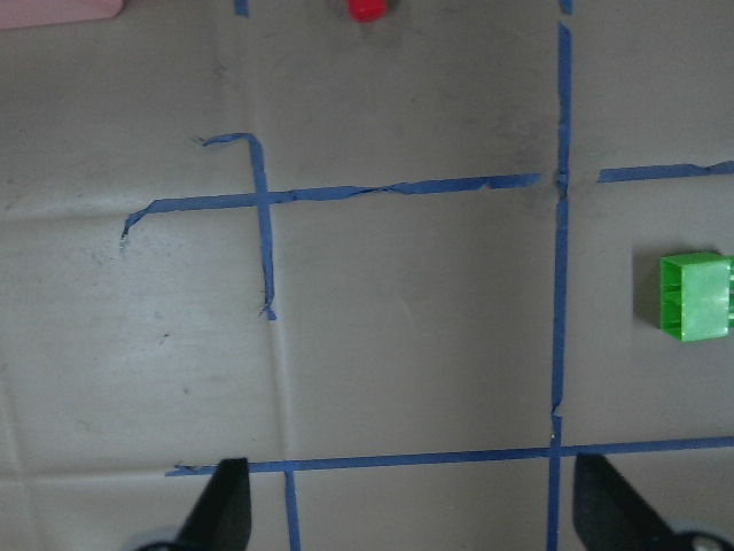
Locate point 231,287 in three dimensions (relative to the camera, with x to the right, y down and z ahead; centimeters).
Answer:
(-11.6, 1.0, 44.8)

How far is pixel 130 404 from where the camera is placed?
47.4 cm

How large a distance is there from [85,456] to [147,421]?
0.232 ft

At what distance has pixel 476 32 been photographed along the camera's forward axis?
0.398 meters

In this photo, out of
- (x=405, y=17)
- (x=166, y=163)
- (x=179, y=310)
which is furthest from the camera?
(x=179, y=310)

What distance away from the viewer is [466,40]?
0.400 meters

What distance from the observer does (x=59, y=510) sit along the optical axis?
0.501 metres

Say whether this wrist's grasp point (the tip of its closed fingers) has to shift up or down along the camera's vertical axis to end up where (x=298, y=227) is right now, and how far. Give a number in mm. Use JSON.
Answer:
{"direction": "up", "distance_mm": 96}

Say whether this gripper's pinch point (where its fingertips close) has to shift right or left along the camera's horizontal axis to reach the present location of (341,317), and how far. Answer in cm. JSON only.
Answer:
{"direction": "left", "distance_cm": 3.6}

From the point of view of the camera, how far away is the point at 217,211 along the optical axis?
433 mm

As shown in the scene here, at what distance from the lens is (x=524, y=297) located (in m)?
0.445

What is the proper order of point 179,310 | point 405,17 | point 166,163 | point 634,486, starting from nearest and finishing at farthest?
point 405,17, point 166,163, point 179,310, point 634,486

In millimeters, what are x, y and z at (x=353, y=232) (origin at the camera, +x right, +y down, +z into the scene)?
(-13, -35, 435)

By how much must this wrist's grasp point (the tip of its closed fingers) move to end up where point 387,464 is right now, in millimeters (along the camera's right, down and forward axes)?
(4, 113, 323)

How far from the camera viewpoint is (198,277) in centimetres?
44.6

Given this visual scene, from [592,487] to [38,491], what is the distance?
538 millimetres

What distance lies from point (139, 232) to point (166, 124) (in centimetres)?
9.1

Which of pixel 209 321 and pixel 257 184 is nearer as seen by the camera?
pixel 257 184

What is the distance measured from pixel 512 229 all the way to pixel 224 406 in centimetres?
29.2

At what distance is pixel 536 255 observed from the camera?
0.436m

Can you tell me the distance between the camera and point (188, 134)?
419mm

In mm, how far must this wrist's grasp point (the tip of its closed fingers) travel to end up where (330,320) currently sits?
297

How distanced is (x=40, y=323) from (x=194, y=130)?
21.6cm

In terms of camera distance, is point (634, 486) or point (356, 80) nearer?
point (356, 80)

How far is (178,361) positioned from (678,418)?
441 millimetres

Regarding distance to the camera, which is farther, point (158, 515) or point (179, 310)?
point (158, 515)

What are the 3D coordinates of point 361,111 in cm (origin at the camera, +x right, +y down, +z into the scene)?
(-0.6, -12.7, 41.3)
